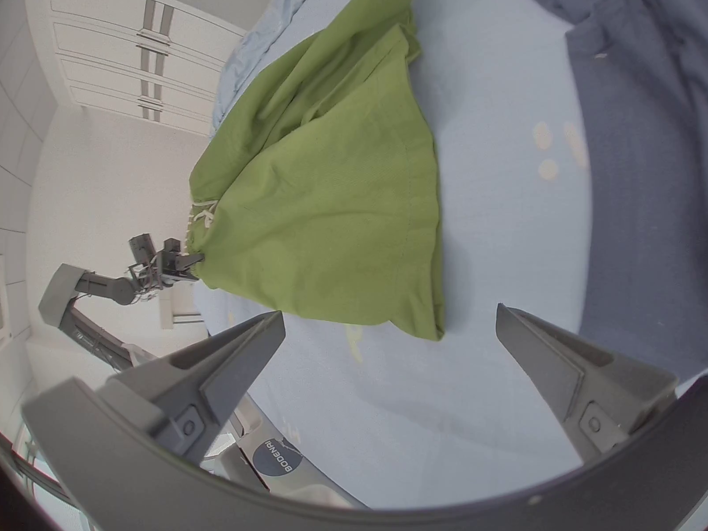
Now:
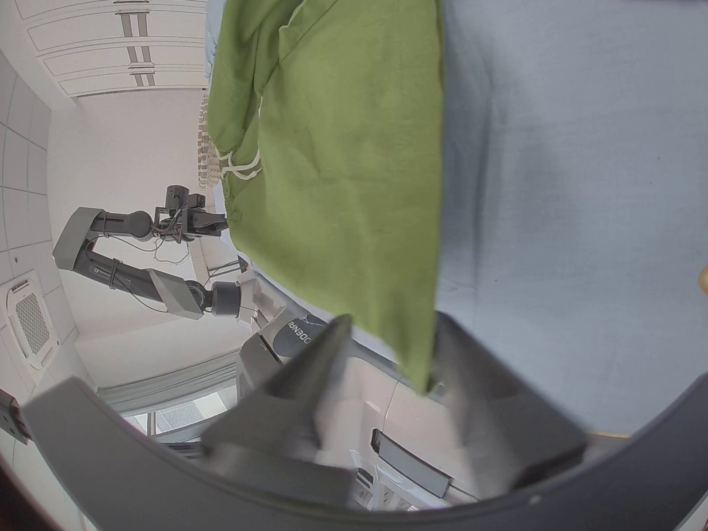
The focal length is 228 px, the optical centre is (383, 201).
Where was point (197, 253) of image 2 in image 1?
[166, 296]
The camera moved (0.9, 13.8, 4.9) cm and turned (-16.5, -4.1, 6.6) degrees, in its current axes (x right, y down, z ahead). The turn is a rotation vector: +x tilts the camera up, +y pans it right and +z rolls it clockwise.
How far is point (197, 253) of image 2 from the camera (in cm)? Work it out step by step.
Same point in image 1: (166, 296)
Lens distortion: too large to triangulate
Depth by eye ≈ 243.3 cm
